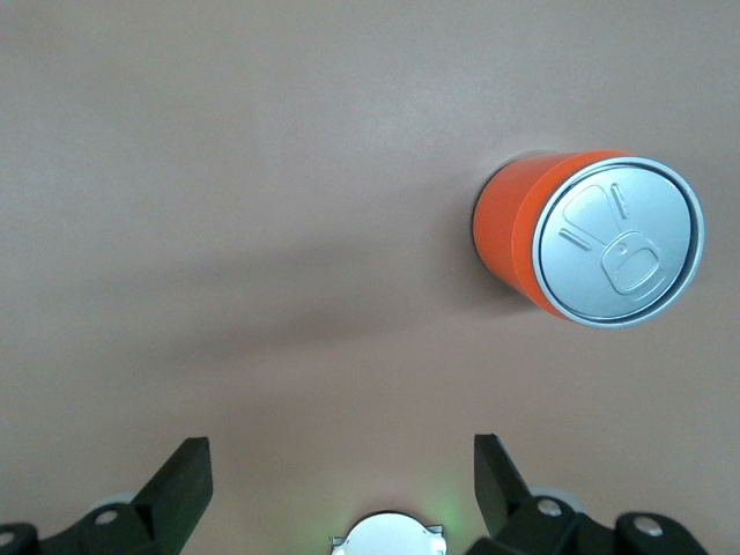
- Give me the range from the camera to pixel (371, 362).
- around 0.659 meters
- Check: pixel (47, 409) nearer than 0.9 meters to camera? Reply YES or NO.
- YES
